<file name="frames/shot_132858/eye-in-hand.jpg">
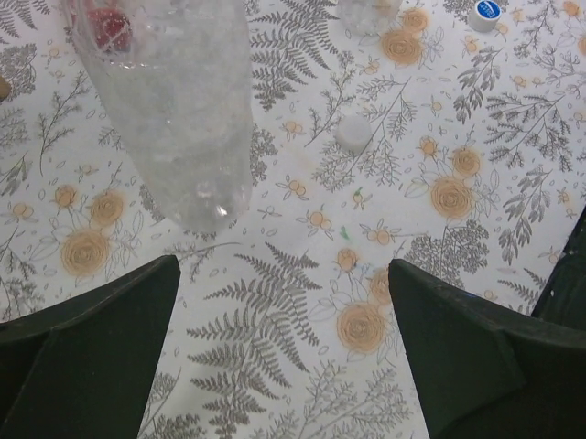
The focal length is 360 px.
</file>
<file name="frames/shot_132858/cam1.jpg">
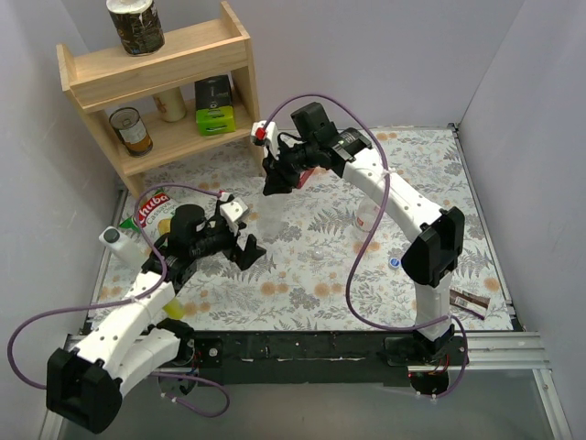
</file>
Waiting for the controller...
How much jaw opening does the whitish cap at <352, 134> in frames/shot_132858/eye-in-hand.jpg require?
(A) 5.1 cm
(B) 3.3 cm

(B)

